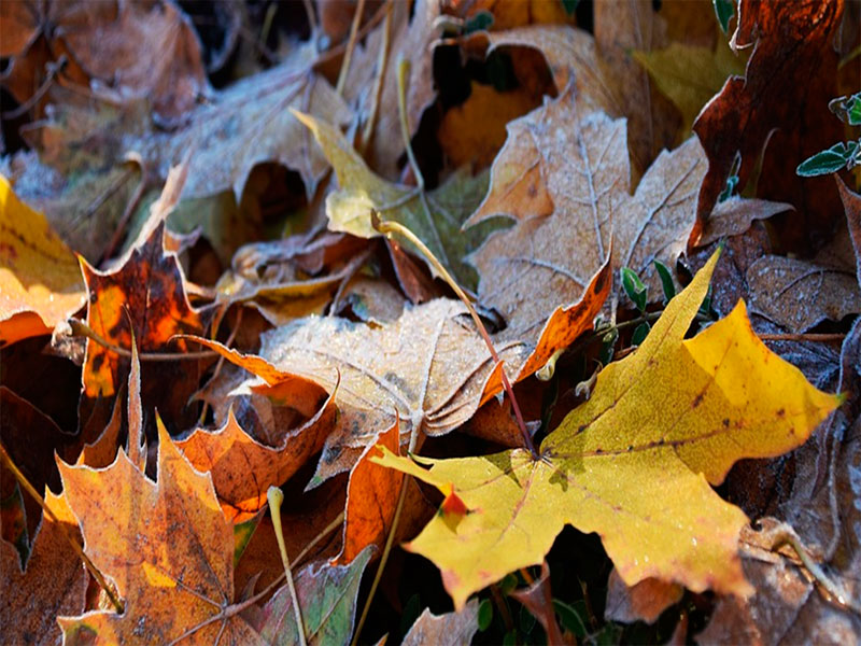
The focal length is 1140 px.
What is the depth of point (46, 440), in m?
0.362
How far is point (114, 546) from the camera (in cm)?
29.7
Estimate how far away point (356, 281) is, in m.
0.398
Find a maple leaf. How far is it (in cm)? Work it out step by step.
Location: (631, 461)
Endpoints: (434, 561), (802, 377)
Size in the image = √((802 - 434)² + (561 - 377)²) = 411 px
Real size ≈ 10.0 cm
Distance from the camera = focal length · real size / size in the image = 1140 · 10.0 / 411 = 27.7 cm
